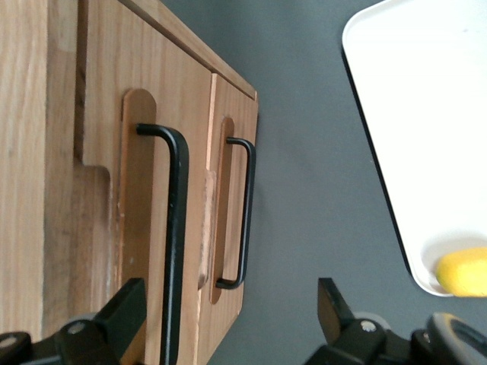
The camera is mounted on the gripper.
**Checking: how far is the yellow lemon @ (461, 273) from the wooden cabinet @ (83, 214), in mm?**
389 millimetres

